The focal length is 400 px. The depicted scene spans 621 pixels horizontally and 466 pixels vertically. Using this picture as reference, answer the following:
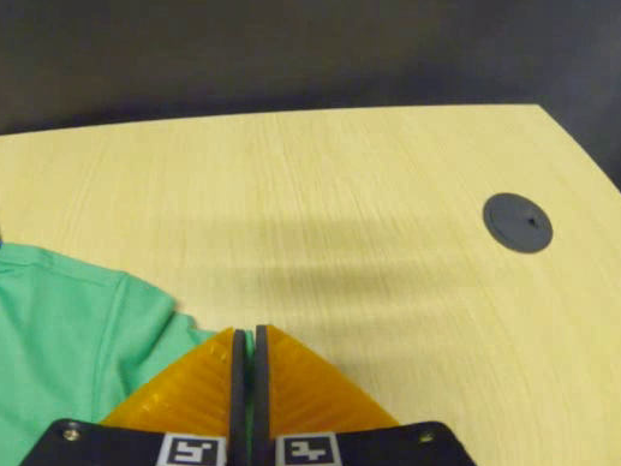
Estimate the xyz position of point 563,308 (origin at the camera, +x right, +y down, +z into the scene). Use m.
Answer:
(0.153, 0.058, 0.192)

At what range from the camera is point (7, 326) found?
150mm

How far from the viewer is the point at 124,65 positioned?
0.222m

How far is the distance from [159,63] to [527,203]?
280mm

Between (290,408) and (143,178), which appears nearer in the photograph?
(290,408)

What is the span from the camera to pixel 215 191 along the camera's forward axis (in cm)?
22.5

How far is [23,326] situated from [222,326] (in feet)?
0.344

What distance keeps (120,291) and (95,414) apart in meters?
0.075

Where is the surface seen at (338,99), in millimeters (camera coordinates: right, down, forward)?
(24, -119, 291)

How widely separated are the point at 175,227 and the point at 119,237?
33 mm

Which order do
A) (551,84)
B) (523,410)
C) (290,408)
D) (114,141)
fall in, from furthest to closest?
(551,84) > (114,141) > (523,410) > (290,408)

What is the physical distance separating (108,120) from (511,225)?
30.6cm

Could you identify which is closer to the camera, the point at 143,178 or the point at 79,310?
the point at 79,310

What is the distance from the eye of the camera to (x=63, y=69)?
21.0cm

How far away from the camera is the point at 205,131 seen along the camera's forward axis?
0.258 metres

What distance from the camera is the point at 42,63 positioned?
20.0cm

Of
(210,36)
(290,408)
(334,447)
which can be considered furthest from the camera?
(210,36)

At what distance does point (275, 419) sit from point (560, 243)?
0.222 meters

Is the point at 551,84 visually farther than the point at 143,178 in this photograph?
Yes

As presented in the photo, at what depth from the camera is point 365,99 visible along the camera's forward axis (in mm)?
295

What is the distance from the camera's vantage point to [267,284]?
0.629 ft

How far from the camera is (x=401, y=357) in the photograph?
0.174m

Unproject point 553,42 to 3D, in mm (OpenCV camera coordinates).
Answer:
(230, -175, 257)
